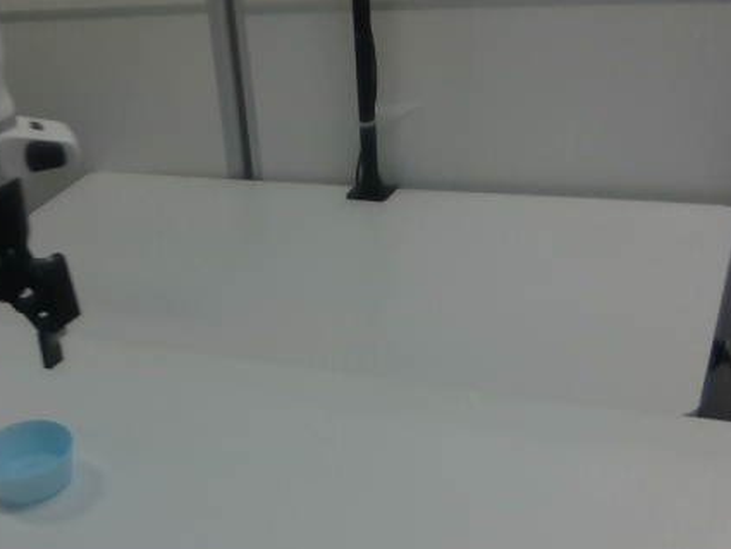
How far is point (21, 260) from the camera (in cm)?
87.8
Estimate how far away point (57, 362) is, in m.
0.917
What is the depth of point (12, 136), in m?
0.819
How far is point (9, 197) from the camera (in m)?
0.848
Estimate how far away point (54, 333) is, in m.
0.902
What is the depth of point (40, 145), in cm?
83.0
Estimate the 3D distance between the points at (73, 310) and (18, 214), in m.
0.092
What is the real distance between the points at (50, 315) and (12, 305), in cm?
3.6
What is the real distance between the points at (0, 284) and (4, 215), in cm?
6.1
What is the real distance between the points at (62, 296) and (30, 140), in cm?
13.0
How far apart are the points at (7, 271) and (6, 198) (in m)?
0.063
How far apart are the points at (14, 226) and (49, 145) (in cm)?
7.4
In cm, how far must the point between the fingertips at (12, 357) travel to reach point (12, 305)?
7.2
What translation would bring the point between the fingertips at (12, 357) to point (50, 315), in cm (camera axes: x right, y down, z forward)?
4.5, -3.1, -6.7
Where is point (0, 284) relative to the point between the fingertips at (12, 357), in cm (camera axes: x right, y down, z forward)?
0.3, -5.8, -6.7
